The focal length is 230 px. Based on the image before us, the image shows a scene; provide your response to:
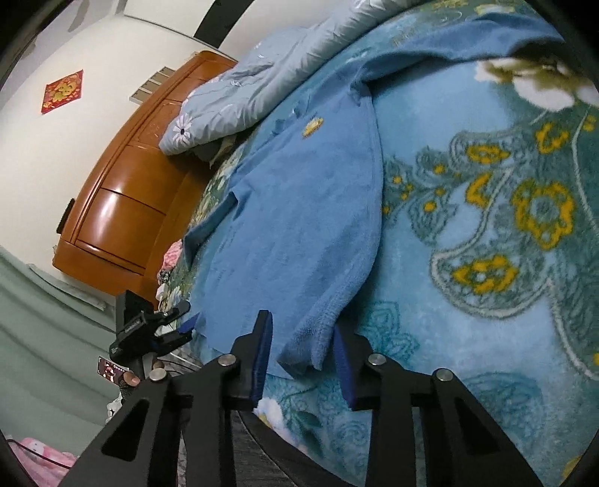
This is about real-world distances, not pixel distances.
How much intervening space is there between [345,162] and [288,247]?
0.306 feet

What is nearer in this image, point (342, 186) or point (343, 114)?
point (342, 186)

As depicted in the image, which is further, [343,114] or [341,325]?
[343,114]

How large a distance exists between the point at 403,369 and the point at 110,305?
1249mm

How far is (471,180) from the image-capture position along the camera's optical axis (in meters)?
0.095

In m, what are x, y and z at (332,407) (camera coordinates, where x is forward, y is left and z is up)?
(0.118, -0.021, -0.091)

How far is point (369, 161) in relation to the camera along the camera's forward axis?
0.540ft

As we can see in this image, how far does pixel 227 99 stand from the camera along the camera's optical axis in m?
0.731

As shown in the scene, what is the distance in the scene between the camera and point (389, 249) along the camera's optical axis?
5.04 inches

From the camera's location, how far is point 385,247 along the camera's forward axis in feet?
0.429

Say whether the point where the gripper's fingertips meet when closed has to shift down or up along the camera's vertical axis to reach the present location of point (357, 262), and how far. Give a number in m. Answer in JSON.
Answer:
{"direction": "up", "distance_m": 0.034}

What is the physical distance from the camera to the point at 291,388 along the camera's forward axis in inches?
5.82

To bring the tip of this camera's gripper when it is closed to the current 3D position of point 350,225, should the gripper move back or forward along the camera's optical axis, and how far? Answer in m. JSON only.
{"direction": "forward", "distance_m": 0.024}

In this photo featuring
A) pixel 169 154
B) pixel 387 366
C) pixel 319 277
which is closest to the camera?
pixel 387 366

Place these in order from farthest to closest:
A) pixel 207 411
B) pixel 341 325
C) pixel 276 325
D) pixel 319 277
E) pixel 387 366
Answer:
pixel 276 325 > pixel 319 277 > pixel 341 325 > pixel 387 366 > pixel 207 411

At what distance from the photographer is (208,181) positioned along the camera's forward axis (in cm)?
104.3

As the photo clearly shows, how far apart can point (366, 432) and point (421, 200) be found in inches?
5.38

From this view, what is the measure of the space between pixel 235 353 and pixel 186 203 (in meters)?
1.060

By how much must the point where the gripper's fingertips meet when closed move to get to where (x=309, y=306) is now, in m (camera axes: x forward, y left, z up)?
(0.026, -0.006, 0.003)

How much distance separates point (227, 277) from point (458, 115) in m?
0.316

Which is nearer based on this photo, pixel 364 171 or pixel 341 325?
pixel 341 325

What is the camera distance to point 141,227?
2.733ft

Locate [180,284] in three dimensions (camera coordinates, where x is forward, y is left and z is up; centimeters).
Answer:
(61.0, 34.6, -7.7)

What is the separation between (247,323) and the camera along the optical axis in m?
0.223

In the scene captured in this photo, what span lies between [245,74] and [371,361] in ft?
3.726

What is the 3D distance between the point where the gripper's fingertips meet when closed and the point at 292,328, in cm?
3.3

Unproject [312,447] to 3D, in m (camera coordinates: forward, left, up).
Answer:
(0.115, -0.009, -0.127)
